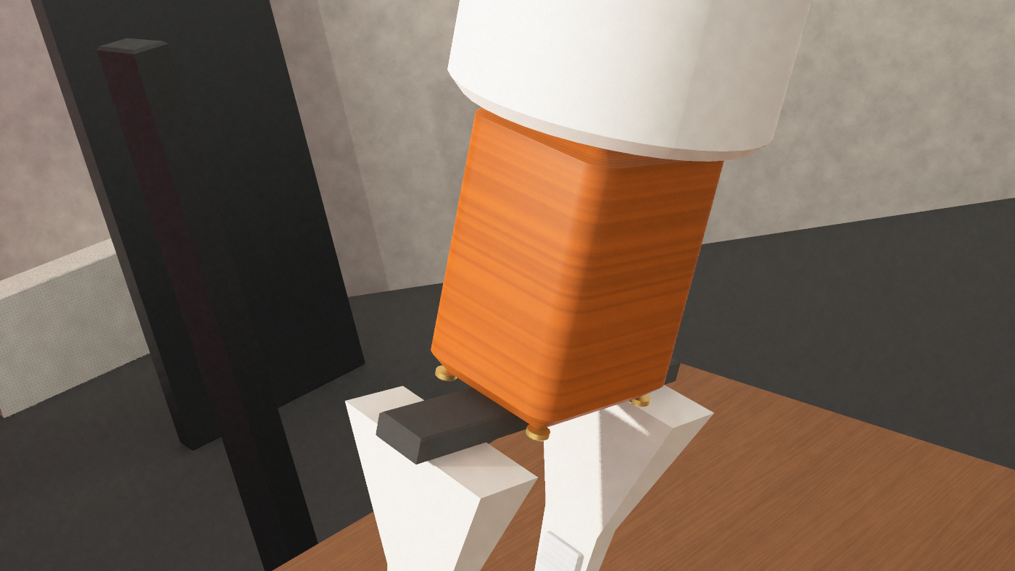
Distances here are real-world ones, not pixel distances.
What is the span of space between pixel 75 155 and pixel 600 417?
3422 millimetres

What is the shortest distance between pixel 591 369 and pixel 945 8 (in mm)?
3156

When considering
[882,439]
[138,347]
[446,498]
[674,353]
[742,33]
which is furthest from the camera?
[138,347]

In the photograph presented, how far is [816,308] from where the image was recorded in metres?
2.921

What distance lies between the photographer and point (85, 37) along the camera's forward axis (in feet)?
8.282

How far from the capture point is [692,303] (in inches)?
121.14

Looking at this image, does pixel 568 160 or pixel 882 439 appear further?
pixel 882 439

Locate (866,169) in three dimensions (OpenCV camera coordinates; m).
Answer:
(0.965, -0.313, 3.303)

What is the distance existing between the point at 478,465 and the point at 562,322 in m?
0.034

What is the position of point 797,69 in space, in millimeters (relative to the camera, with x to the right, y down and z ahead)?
(757, -564, 3210)

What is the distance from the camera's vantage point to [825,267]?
3123 mm

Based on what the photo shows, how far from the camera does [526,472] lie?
24.8cm

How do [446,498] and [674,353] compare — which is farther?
[674,353]

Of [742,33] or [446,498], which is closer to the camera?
[742,33]

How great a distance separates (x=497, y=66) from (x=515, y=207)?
0.101ft

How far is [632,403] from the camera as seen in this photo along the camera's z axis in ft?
0.906

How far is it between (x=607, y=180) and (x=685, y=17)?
3.4 centimetres

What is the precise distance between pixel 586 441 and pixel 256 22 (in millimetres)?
2603

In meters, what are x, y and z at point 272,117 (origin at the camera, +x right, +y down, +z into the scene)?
(-0.540, -0.388, 2.826)

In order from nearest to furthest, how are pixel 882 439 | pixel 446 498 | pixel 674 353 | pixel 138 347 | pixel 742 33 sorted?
pixel 742 33, pixel 446 498, pixel 882 439, pixel 674 353, pixel 138 347

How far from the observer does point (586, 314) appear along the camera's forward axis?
0.790 feet

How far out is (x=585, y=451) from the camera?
29.9 centimetres

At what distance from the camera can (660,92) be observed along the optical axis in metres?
0.216
